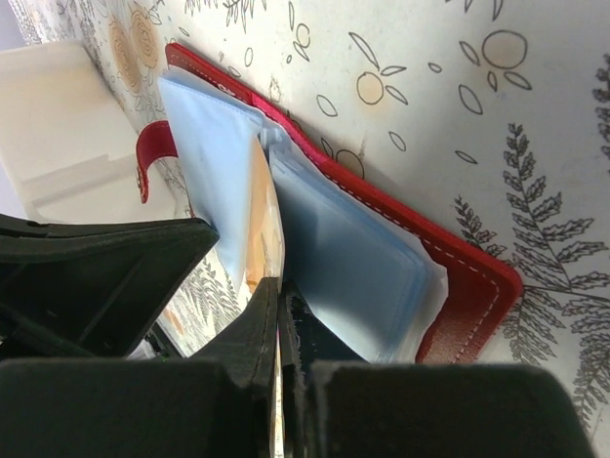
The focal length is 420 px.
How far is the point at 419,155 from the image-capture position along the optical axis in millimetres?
101

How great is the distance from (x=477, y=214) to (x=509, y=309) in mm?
23

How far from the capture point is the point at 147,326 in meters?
0.202

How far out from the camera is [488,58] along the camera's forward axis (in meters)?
0.079

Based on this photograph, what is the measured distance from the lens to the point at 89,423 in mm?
30

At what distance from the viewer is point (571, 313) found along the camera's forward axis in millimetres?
87

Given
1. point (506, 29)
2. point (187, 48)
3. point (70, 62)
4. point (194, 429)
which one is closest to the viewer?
point (194, 429)

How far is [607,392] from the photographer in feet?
0.287

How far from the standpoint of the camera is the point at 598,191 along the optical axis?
7.4 cm

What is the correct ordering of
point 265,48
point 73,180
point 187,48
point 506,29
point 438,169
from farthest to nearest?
1. point 73,180
2. point 187,48
3. point 265,48
4. point 438,169
5. point 506,29

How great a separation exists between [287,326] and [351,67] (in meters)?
0.065

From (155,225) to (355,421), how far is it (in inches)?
7.24

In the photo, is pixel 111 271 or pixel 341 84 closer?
pixel 341 84

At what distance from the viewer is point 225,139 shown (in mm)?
155

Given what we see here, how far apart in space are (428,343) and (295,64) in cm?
8.8

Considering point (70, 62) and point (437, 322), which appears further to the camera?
point (70, 62)

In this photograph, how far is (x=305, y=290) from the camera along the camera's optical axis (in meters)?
0.140

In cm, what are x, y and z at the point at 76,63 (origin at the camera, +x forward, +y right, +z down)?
(27.9, -15.6, -11.2)

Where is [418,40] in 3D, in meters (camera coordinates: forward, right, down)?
(0.089, 0.023, -0.039)

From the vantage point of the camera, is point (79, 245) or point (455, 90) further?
point (79, 245)

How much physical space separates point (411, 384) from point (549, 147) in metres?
0.063

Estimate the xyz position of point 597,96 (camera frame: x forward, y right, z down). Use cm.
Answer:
(6.9, 4.6, -2.1)

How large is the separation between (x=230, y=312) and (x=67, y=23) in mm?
243
